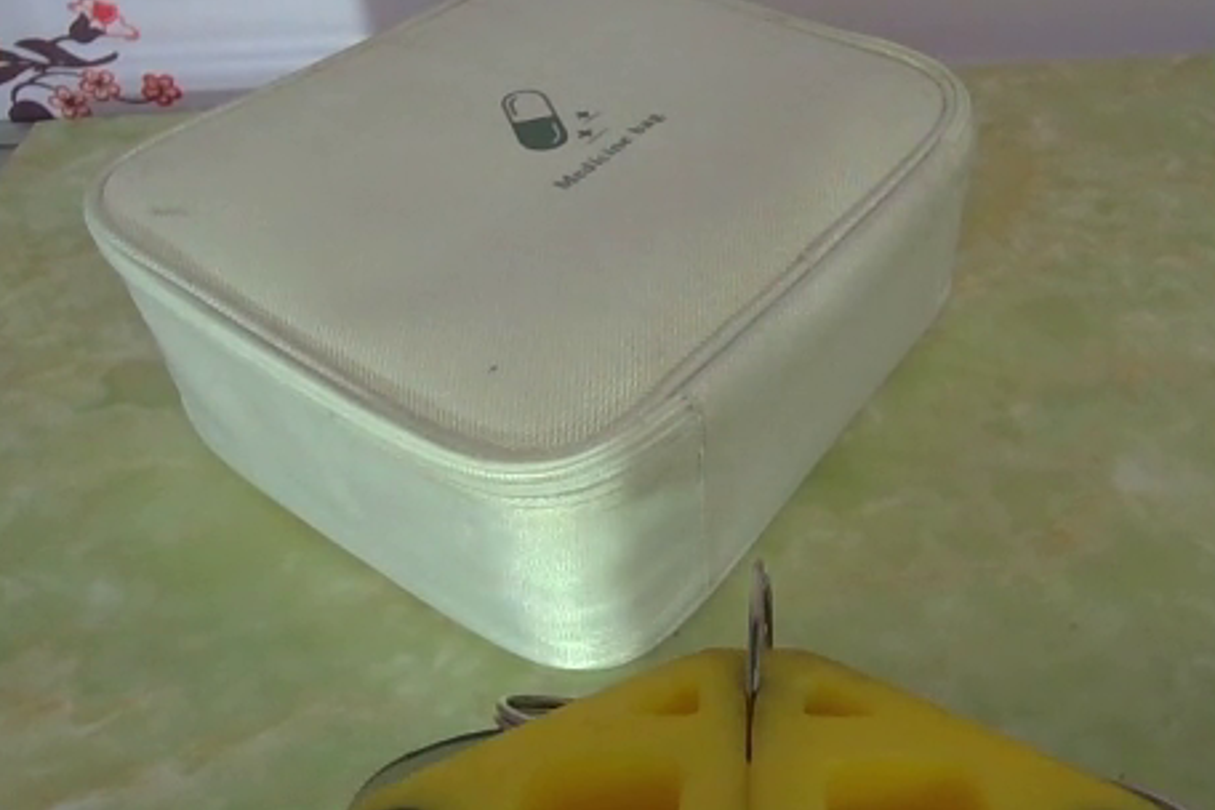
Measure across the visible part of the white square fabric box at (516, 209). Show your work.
True size ≈ 23.3 cm
Edge pixels: (330, 59), (820, 454)
Size in pixels = √((820 - 330)² + (454 - 59)²) = 629 px
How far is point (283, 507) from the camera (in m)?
0.35
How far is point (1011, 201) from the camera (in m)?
0.50
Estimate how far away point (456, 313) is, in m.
0.29
